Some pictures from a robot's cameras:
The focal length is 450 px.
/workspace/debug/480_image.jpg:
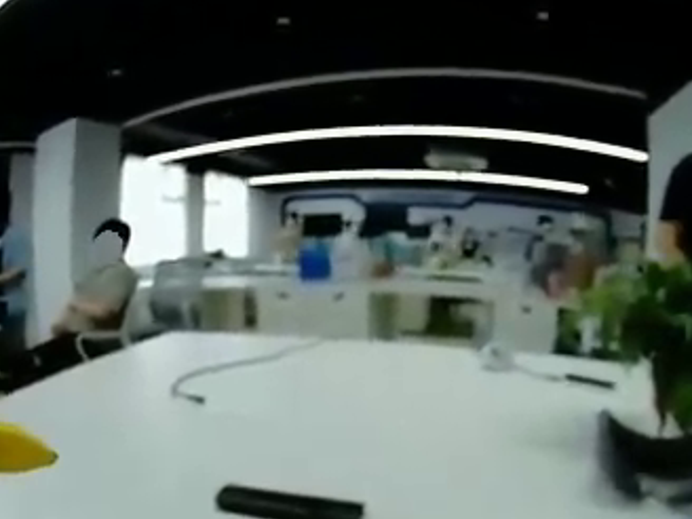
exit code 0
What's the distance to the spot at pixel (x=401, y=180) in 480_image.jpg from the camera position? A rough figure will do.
roughly 557 cm

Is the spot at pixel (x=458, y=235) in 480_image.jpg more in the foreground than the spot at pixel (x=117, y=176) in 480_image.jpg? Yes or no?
no

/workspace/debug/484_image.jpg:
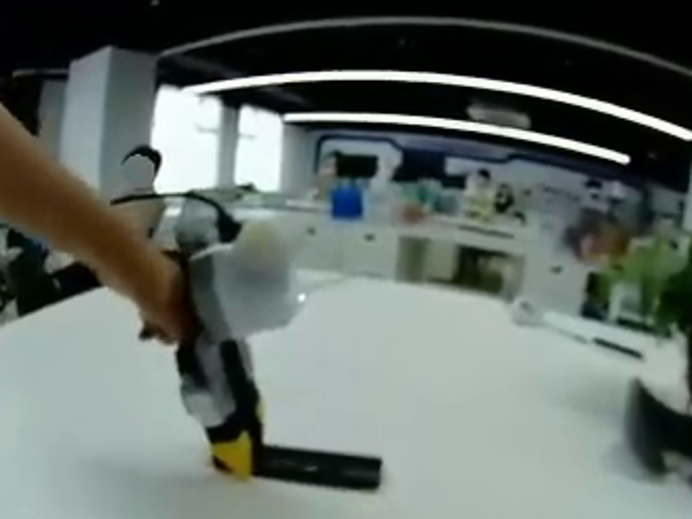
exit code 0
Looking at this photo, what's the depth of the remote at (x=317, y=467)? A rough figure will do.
roughly 34 cm

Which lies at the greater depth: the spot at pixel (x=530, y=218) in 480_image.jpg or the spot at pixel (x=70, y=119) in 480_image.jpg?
the spot at pixel (x=530, y=218) in 480_image.jpg

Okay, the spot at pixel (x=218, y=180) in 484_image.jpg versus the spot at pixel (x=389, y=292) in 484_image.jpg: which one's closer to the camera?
the spot at pixel (x=389, y=292) in 484_image.jpg

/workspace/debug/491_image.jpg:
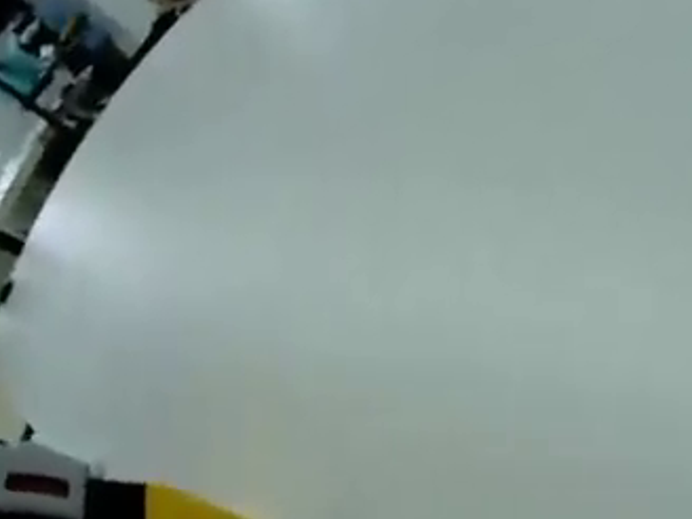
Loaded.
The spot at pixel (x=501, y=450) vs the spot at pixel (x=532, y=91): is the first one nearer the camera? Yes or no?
yes

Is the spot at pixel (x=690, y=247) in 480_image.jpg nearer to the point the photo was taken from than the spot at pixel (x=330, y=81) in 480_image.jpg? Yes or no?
yes

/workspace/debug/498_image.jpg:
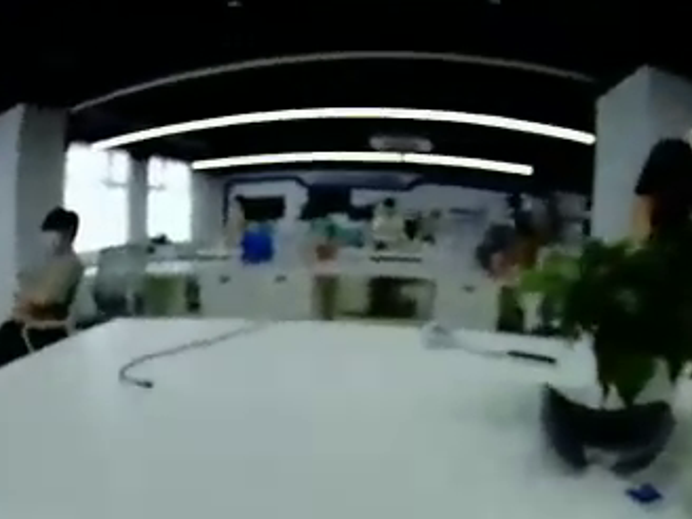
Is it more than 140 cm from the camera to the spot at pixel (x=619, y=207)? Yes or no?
yes

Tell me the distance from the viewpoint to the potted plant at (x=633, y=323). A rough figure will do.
roughly 44 cm

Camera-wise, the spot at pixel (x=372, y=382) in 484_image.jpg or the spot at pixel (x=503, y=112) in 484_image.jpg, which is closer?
the spot at pixel (x=372, y=382) in 484_image.jpg

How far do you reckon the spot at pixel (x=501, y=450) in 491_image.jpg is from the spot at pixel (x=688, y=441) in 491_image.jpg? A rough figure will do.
roughly 6 cm

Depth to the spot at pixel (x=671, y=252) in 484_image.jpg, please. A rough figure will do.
roughly 45 cm

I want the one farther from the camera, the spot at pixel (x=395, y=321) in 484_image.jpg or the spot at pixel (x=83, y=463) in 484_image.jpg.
the spot at pixel (x=395, y=321) in 484_image.jpg

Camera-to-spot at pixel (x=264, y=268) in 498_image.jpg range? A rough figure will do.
roughly 309 cm

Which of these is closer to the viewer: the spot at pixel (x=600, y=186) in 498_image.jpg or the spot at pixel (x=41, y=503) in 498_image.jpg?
the spot at pixel (x=41, y=503) in 498_image.jpg

